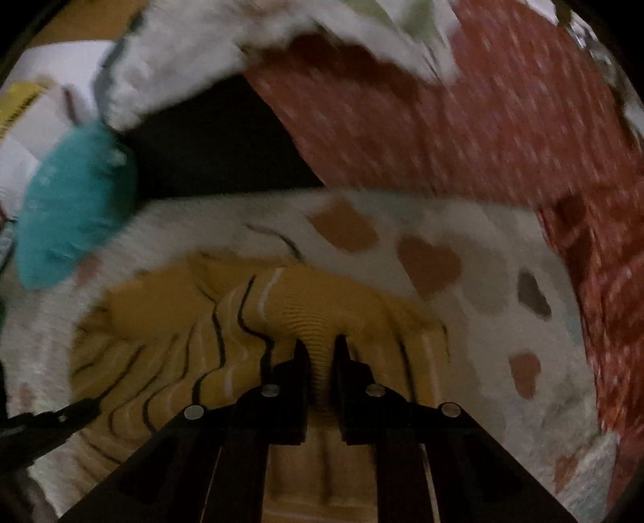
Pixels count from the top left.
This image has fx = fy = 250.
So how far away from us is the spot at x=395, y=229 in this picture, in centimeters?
31.6 centimeters

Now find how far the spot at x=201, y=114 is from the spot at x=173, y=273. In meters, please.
0.249 meters

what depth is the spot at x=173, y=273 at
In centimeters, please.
27.7 centimeters

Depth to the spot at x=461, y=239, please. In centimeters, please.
30.0 centimeters

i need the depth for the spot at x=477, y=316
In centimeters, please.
23.7 centimeters

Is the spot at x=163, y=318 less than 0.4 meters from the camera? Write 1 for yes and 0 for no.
1

